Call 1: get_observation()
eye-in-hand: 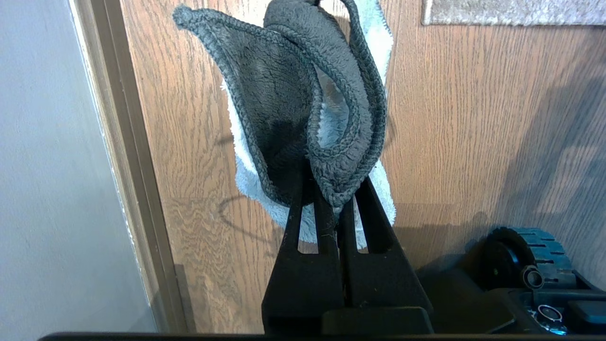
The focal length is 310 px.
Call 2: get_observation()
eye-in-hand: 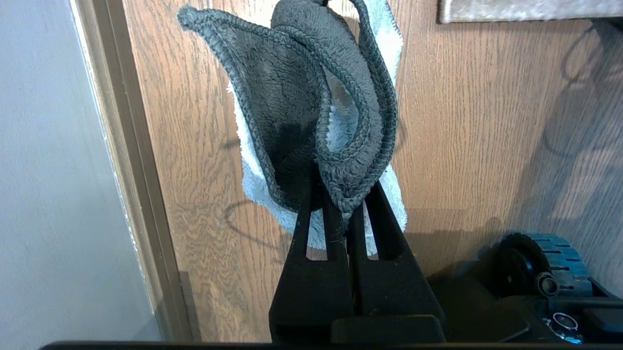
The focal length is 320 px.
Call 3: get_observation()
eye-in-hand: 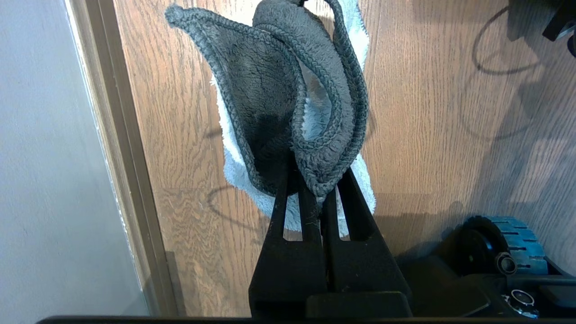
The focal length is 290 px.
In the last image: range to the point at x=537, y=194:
52 centimetres.
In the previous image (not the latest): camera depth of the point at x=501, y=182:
50 centimetres.
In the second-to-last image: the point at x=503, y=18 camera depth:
40 centimetres.
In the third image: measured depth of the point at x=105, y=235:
44 centimetres.
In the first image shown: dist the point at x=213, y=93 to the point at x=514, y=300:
48 centimetres.
